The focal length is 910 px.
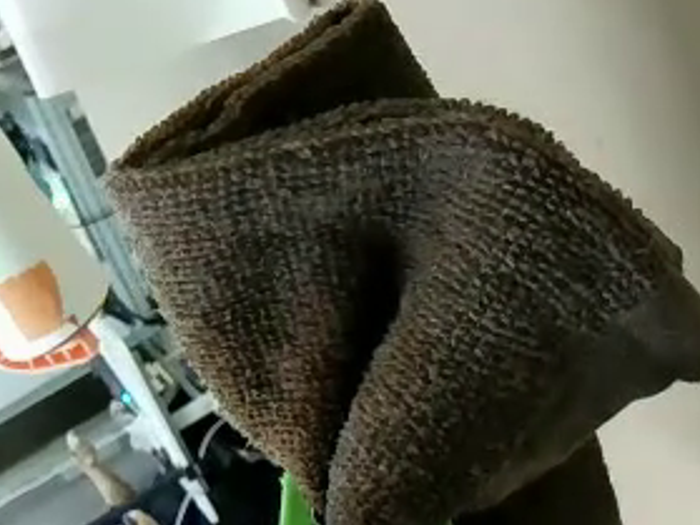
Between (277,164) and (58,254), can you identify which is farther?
(58,254)

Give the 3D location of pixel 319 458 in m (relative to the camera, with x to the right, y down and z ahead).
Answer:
(-0.004, 0.027, 0.125)

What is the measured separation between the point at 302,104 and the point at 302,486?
0.054 m

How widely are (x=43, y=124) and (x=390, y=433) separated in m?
2.076

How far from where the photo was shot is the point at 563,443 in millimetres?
118

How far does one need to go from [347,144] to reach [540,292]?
0.030m

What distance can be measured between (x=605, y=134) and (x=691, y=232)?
0.107ft

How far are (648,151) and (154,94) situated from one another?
39.4 centimetres

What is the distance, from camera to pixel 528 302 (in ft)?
0.354

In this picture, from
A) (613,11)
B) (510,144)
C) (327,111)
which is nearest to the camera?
(510,144)

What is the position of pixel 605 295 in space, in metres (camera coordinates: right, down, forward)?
(0.031, 0.004, 0.107)

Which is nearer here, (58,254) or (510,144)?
(510,144)

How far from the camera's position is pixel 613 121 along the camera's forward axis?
217 mm

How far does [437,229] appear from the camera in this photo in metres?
0.111

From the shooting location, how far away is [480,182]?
0.352 ft

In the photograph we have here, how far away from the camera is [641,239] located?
0.352ft

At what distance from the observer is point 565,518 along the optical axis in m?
0.138

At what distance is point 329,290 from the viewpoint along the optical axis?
0.388 ft

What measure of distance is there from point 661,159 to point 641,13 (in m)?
0.037

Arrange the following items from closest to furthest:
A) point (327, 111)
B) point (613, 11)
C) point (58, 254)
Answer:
point (327, 111) < point (613, 11) < point (58, 254)

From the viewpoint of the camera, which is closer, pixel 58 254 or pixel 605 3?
pixel 605 3

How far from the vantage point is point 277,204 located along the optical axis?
115mm

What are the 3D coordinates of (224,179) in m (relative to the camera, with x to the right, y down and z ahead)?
(-0.016, -0.011, 0.116)
